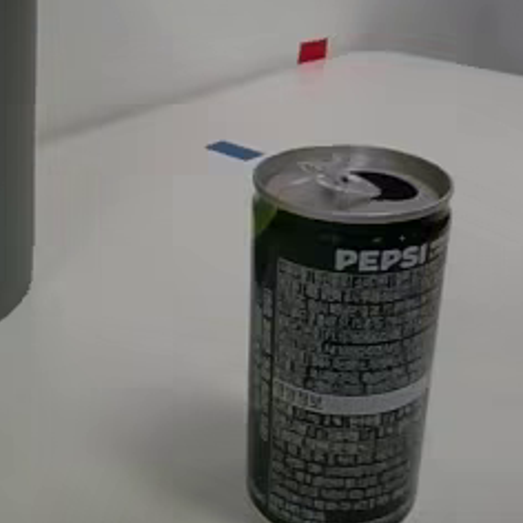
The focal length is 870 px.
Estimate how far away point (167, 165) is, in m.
0.536
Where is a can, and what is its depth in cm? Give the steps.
Pixel: (346, 273)
Edge pixels: (252, 338), (433, 349)
Apparent size = sqrt((433 - 252)**2 + (349 - 338)**2) = 181 px
True size ~ 4.8 cm
Distance = focal length * true size / apparent size = 870 * 4.8 / 181 = 23.1 cm
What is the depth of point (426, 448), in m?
0.292
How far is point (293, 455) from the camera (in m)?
0.238
